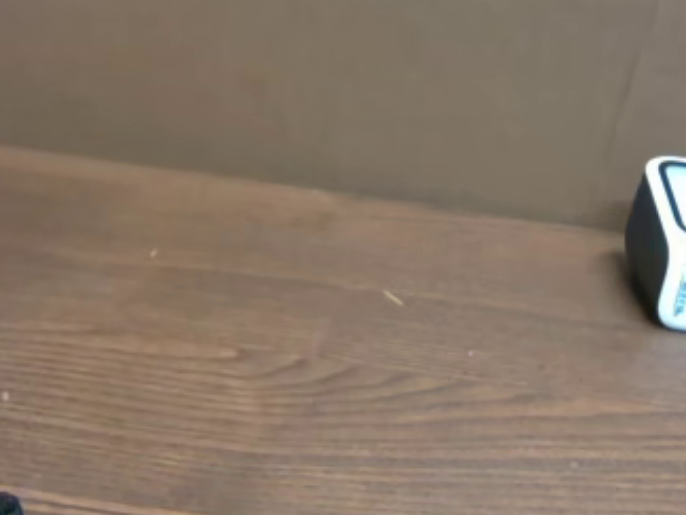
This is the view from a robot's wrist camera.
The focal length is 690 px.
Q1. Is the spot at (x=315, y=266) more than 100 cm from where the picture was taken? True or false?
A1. False.

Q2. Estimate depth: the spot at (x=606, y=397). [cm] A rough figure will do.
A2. About 40 cm.

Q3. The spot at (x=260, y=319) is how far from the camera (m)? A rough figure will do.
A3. About 0.44 m.

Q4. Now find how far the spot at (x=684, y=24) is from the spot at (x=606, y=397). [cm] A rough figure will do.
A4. About 33 cm.

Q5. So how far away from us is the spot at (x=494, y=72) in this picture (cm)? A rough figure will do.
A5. About 58 cm.

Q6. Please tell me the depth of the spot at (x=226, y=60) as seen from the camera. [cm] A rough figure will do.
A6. About 61 cm.

